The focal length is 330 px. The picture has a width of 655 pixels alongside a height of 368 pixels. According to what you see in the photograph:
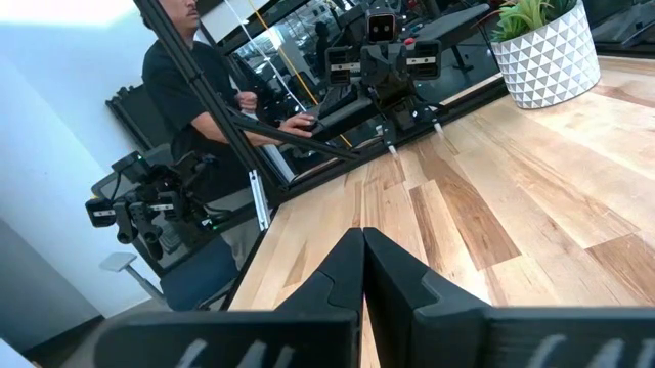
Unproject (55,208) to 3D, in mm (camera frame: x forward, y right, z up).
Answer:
(2843, -2400, -193)

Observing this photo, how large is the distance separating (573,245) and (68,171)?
3.496m

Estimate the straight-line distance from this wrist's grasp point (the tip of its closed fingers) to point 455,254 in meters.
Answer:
0.282

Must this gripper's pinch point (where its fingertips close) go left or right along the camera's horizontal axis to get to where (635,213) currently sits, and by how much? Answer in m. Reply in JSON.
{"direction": "right", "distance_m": 0.252}

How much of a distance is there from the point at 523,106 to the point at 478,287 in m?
0.397

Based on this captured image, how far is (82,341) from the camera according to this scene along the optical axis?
10.189ft

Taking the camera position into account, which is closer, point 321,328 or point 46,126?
point 321,328

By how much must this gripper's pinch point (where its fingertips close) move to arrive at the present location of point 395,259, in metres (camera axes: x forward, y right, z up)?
(-0.030, 0.004, 0.001)

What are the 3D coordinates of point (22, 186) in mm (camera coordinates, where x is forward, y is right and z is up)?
(2740, -2593, -6)

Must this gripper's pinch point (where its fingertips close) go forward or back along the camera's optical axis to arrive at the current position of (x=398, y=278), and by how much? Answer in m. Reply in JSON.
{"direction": "back", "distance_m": 0.040}

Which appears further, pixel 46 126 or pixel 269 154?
pixel 46 126

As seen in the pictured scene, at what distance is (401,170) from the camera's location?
0.623 meters

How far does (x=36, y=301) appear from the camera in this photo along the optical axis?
3147 mm

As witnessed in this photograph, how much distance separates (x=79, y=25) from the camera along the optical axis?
2.851 meters

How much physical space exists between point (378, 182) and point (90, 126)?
10.240 ft

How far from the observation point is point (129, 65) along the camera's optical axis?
121.93 inches

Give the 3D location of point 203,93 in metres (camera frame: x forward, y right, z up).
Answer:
(0.720, -0.282, 0.201)

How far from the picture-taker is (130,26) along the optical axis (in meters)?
3.117

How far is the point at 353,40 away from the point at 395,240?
0.360m

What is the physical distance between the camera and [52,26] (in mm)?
2724

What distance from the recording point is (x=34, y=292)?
3.114 meters

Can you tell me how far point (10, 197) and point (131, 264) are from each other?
6.373ft

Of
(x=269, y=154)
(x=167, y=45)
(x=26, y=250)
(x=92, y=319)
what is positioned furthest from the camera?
(x=92, y=319)

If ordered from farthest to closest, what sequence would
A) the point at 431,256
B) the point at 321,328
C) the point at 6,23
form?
1. the point at 6,23
2. the point at 431,256
3. the point at 321,328

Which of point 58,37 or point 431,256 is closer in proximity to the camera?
point 431,256

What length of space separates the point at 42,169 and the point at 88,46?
1129mm

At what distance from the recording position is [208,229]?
2.916ft
